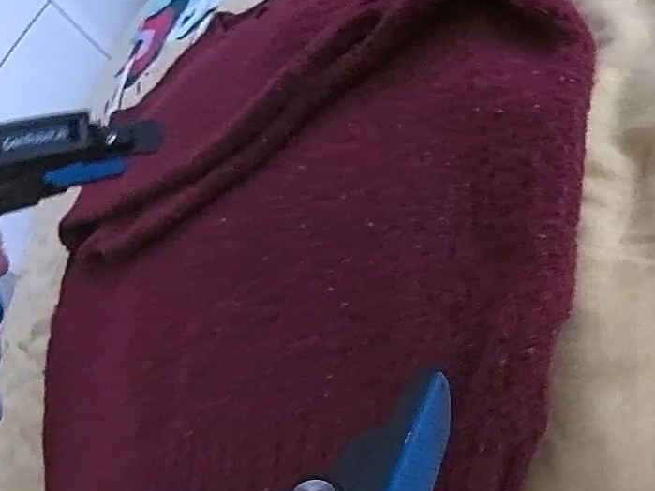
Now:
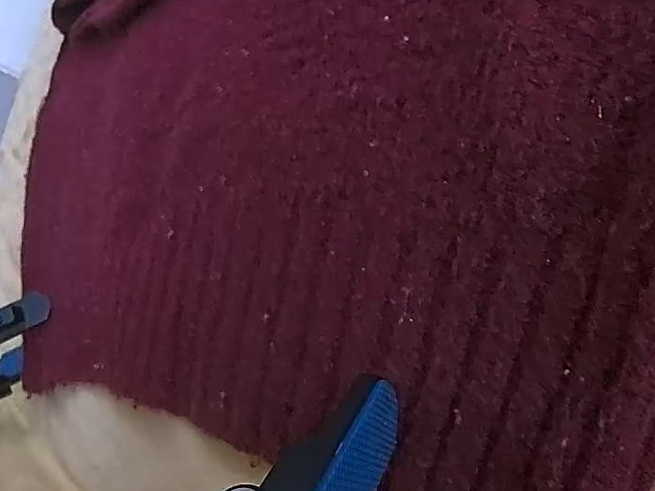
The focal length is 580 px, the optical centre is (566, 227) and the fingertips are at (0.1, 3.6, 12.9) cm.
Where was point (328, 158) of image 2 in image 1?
[300, 388]
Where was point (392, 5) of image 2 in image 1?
[333, 279]
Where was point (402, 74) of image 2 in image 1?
[342, 330]
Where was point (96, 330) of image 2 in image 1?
out of view
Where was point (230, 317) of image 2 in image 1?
out of view
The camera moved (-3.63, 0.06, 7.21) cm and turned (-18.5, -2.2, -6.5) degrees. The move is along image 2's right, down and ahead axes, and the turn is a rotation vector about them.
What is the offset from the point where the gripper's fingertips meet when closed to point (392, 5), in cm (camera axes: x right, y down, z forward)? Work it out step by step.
Same point in image 1: (333, 279)
Lens distortion: too large to triangulate
Depth ≈ 14.5 cm
Right of the camera ≈ -4.8 cm
Down from the camera ≈ -6.1 cm
Offset = (right, down, depth) - fingertips = (-4.8, -6.1, 14.5) - (0.1, 3.6, 12.9) = (-4.9, -9.7, 1.6) cm
Between the fingers? no
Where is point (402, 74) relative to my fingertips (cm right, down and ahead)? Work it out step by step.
Same point in image 1: (342, 330)
Lens distortion: too large to triangulate
Depth ≈ 13.7 cm
Right of the camera ≈ -4.1 cm
Down from the camera ≈ -3.8 cm
Offset = (right, down, depth) - fingertips = (-4.1, -3.8, 13.7) - (0.1, 3.6, 12.9) = (-4.2, -7.4, 0.8) cm
Between the fingers? no
